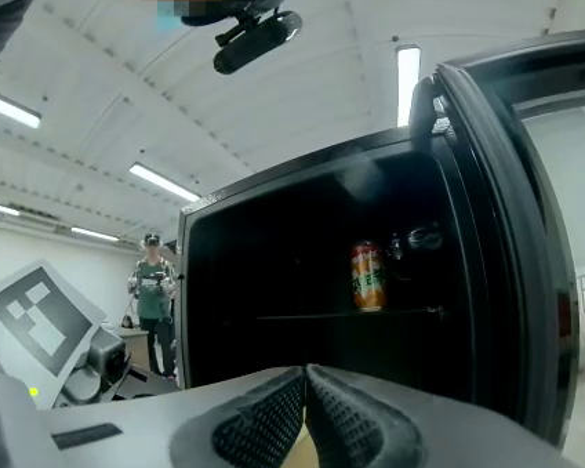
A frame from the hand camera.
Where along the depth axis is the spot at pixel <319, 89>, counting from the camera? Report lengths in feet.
6.8 feet.
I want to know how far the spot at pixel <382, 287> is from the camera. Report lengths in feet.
1.1 feet.
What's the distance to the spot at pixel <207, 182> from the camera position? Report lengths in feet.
11.8 feet.
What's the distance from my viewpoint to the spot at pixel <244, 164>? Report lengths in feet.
10.7 feet.
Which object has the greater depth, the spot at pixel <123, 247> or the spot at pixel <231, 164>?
The spot at pixel <123, 247>.
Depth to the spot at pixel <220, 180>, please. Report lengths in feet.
11.7 feet.
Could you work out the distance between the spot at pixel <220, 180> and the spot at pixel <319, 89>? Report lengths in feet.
7.3 feet.
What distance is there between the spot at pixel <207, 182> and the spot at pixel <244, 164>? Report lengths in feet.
2.8 feet.
